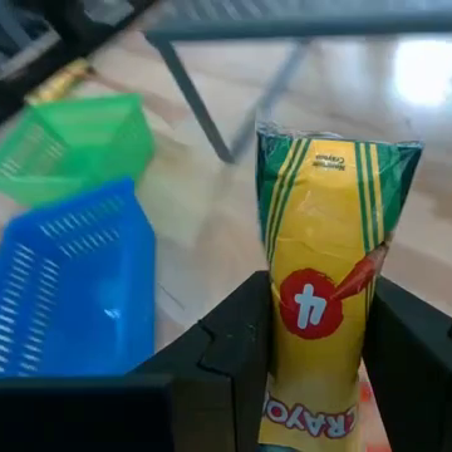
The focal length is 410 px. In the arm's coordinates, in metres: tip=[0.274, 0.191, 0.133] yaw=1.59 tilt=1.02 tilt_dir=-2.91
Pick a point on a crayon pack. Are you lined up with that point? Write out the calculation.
Crayon pack: at (330, 263)
Going straight down, the gripper lands at: (321, 293)
Error right in the picture ≈ 0.009 m
Error up in the picture ≈ -0.008 m (as if seen from straight overhead; perspective puts the point's pixel above the landing spot)
Picture right, in the arm's axes = (cos(yaw), sin(yaw)) = (cos(1.59), sin(1.59)) = (-0.019, 1.000)
Picture up, in the arm's axes = (-sin(yaw), cos(yaw)) = (-1.000, -0.019)
Move = error right × picture right + error up × picture up = 0.009 × (-0.019, 1.000) + (-0.008) × (-1.000, -0.019) = (0.008, 0.009) m
Target = tip + move = (0.274, 0.191) + (0.008, 0.009) = (0.282, 0.200) m
Distance to move = √(0.008² + 0.009²) = 0.012 m
Lined up (within 0.02 m)? 0.012 < 0.02, so yes
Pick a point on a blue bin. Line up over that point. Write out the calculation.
Blue bin: at (72, 295)
Going straight down, the gripper lands at: (321, 293)
Error right in the picture ≈ -0.239 m
Error up in the picture ≈ 0.099 m
Picture right, in the arm's axes = (cos(yaw), sin(yaw)) = (cos(1.59), sin(1.59)) = (-0.019, 1.000)
Picture up, in the arm's axes = (-sin(yaw), cos(yaw)) = (-1.000, -0.019)
Move = error right × picture right + error up × picture up = -0.239 × (-0.019, 1.000) + 0.099 × (-1.000, -0.019) = (-0.094, -0.241) m
Target = tip + move = (0.274, 0.191) + (-0.094, -0.241) = (0.180, -0.050) m
Distance to move = √((-0.094)² + (-0.241)²) = 0.259 m
Lined up already (within 0.02 m)? 0.259 ≥ 0.02, so no
